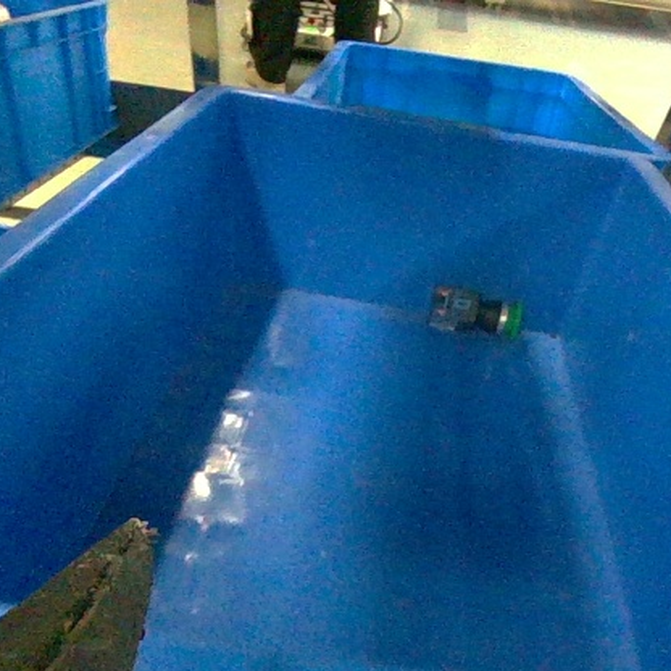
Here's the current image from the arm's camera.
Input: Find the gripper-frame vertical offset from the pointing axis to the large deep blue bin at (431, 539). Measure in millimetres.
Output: 205mm down
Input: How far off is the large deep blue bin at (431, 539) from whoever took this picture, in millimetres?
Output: 399mm
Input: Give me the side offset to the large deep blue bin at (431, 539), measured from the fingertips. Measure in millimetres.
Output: 30mm to the right
